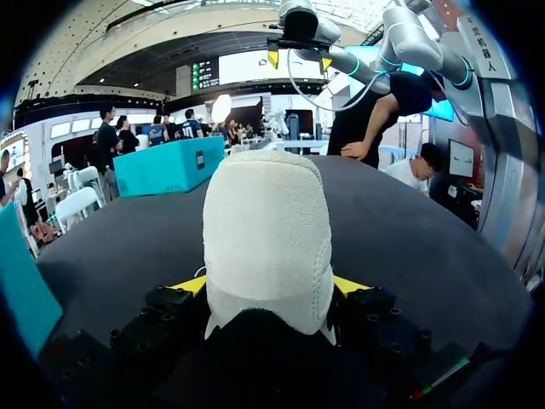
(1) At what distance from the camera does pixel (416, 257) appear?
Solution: The camera is 16.3 cm from pixel (416, 257).
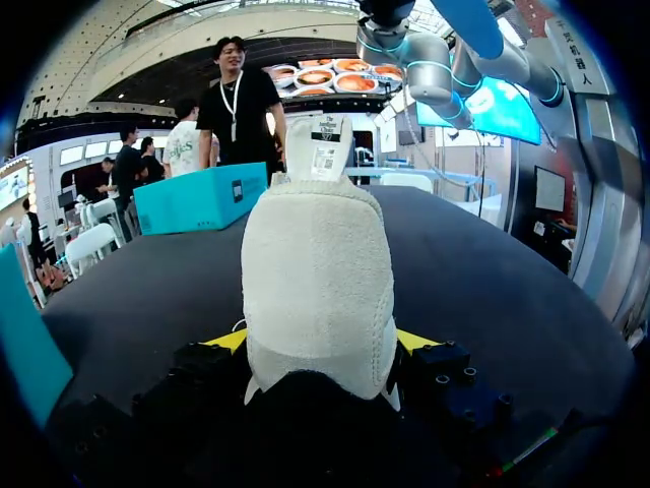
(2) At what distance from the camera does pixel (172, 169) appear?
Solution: The camera is 131.3 cm from pixel (172, 169).
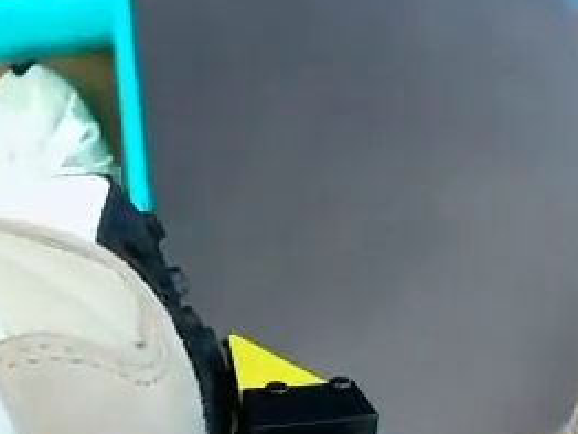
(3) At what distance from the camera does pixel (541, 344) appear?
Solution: The camera is 58.7 cm from pixel (541, 344).
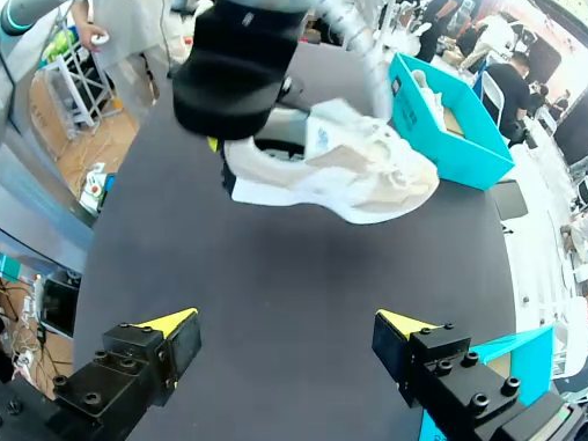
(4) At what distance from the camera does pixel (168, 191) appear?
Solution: The camera is 41.5 cm from pixel (168, 191).
